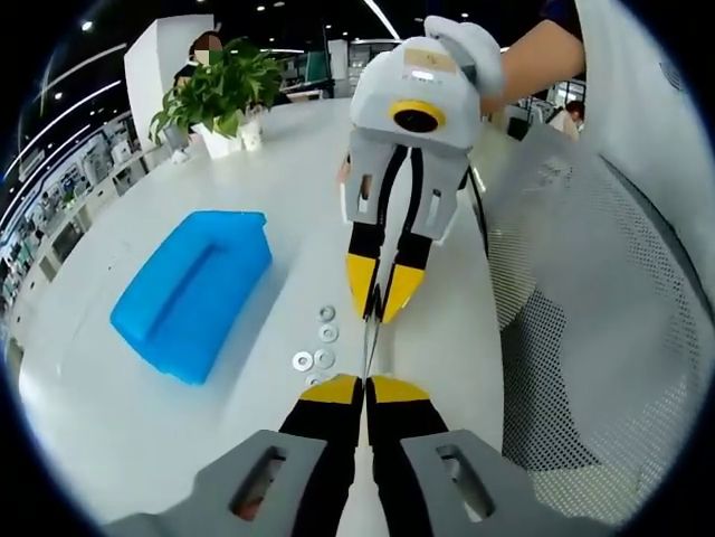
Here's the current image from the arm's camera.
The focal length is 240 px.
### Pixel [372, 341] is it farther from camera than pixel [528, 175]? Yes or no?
no

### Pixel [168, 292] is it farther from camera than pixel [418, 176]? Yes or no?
yes

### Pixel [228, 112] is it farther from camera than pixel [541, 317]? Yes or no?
yes

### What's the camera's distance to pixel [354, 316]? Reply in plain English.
The photo places pixel [354, 316] at a depth of 19.2 cm.

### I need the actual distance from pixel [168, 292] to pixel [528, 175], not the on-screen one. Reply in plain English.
The distance from pixel [168, 292] to pixel [528, 175] is 44.2 cm.

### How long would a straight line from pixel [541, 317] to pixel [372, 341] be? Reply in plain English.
The vector from pixel [541, 317] to pixel [372, 341] has a length of 16.3 cm.

